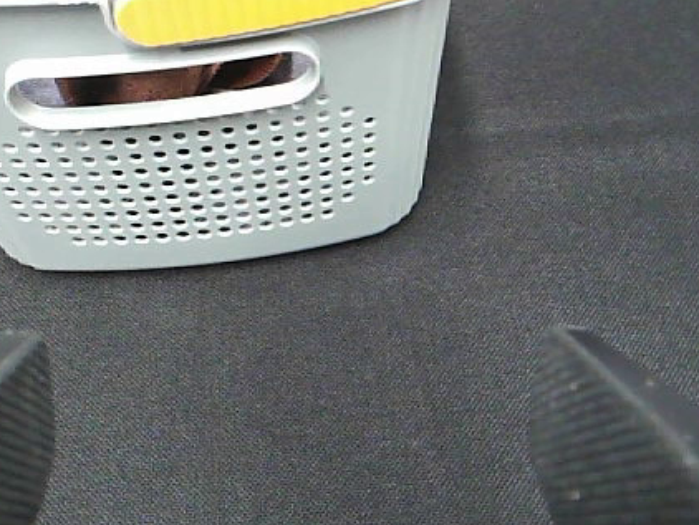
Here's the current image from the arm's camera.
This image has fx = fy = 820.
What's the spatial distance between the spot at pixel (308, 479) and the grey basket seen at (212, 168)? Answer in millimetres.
about 141mm
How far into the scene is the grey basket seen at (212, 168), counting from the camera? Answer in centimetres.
about 35.6cm
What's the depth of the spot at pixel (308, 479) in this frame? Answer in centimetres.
about 36.7cm
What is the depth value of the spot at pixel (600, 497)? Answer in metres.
about 0.106m
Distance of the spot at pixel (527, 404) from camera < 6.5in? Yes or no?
no
